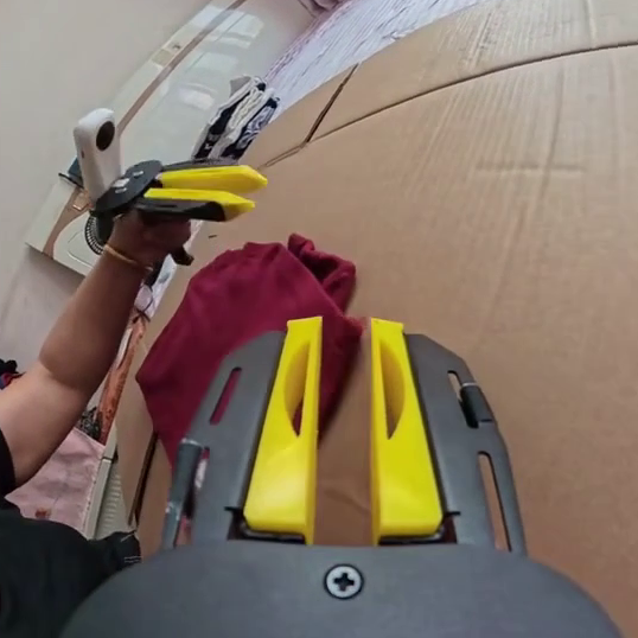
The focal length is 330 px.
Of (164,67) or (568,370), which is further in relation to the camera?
(164,67)

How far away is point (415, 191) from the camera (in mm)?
479

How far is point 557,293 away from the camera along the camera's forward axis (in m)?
0.256

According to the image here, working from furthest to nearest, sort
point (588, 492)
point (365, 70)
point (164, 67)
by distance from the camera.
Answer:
point (164, 67) → point (365, 70) → point (588, 492)

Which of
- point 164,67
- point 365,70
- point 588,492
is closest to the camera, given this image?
point 588,492

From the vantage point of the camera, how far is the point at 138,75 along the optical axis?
8.273 ft

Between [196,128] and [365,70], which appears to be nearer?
[365,70]

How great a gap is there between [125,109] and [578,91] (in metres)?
3.632

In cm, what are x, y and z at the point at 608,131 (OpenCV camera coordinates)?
(32.6, -21.8, 25.3)

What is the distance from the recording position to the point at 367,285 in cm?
47.5

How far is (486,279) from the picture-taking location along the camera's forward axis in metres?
0.324

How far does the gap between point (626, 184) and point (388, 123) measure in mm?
537

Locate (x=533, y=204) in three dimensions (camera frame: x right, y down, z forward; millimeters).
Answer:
(236, -129, 310)

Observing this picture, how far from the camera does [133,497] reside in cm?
88.0

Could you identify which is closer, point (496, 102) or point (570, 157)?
point (570, 157)

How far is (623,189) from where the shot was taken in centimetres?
22.7

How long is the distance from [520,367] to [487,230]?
0.170 m

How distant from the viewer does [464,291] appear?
0.342 m

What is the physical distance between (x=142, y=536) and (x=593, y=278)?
44.65 inches

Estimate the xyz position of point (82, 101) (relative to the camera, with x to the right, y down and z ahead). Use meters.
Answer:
(-2.323, -2.073, 2.344)

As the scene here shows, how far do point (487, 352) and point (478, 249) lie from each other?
12.7cm

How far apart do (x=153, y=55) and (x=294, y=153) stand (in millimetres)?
3028

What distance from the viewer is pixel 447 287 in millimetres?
362
